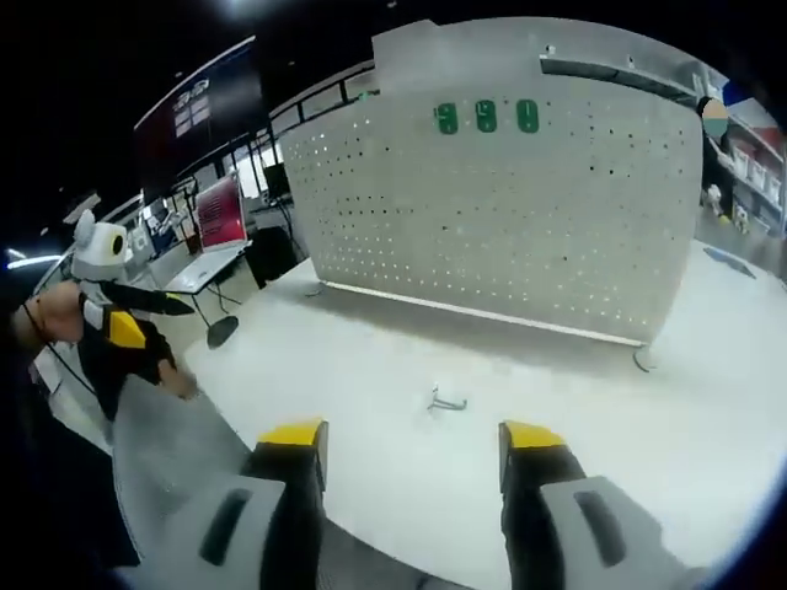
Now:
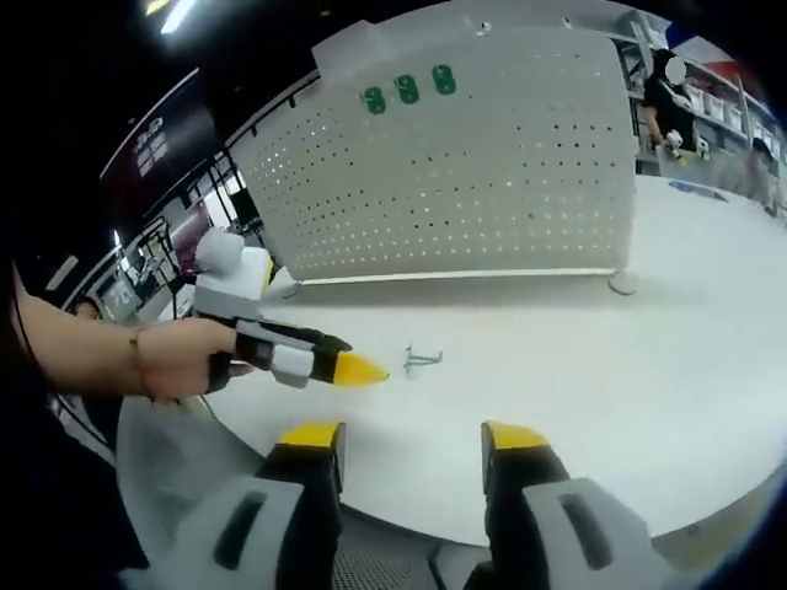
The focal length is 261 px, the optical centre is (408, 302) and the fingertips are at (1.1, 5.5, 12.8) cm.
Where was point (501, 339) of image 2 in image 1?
[522, 396]
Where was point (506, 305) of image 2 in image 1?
[528, 357]
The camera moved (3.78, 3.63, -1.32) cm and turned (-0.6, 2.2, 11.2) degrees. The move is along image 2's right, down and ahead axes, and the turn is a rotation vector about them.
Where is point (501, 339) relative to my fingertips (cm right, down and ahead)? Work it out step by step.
Same point in image 1: (522, 396)
Lens distortion: too large to triangulate
Estimated depth: about 30.8 cm
Right of the camera: about 11.5 cm
Down from the camera: about 4.7 cm
Offset = (right, down, depth) - fingertips = (11.5, 4.7, 30.8) - (1.1, 5.5, 12.8) = (10.4, -0.8, 18.0) cm
Would closing now pinch that exact spot? no
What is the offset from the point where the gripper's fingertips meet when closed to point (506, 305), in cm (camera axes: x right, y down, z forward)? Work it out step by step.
Same point in image 1: (528, 357)
Lens distortion: too large to triangulate
Estimated depth: about 35.3 cm
Right of the camera: about 13.8 cm
Down from the camera: about 0.5 cm
Offset = (right, down, depth) - fingertips = (13.8, 0.5, 35.3) - (1.1, 5.5, 12.8) = (12.7, -5.0, 22.5) cm
Would closing now pinch that exact spot? no
